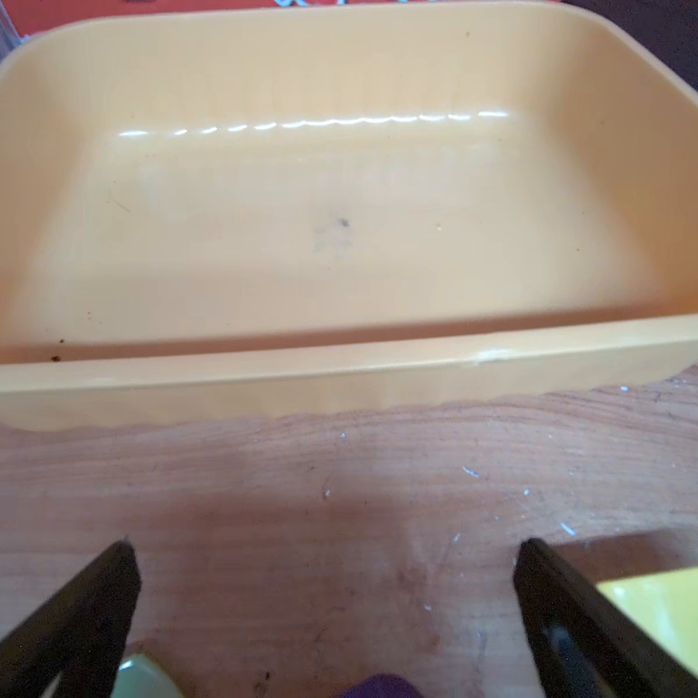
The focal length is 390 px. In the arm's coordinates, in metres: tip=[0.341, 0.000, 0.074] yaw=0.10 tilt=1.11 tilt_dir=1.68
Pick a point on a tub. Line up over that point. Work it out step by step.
Tub: at (302, 254)
Spot straight below the gripper: (326, 587)
Gap right in the picture ≈ -0.012 m
Gap up in the picture ≈ 0.152 m
Picture right, in the arm's axes = (cos(yaw), sin(yaw)) = (cos(0.10), sin(0.10)) = (0.995, 0.100)
Picture up, in the arm's axes = (-sin(yaw), cos(yaw)) = (-0.100, 0.995)
Move = gap right × picture right + gap up × picture up = -0.012 × (0.995, 0.100) + 0.152 × (-0.100, 0.995) = (-0.027, 0.150) m
Target = tip + move = (0.341, 0.000) + (-0.027, 0.150) = (0.314, 0.150) m
Length of the move = √((-0.027)² + 0.150²) = 0.152 m
Lined up before the move (within 0.02 m)? 0.152 ≥ 0.02, so no
